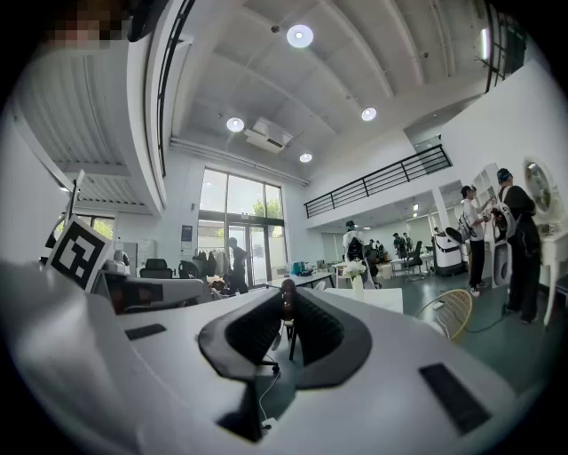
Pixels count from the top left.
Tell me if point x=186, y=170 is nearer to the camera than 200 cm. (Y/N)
N
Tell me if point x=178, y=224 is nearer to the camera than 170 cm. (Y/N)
N
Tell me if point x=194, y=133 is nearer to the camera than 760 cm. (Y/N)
Y
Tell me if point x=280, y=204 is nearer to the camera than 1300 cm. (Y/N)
Y
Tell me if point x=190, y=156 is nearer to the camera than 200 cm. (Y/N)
N
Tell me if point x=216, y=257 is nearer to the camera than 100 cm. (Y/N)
N
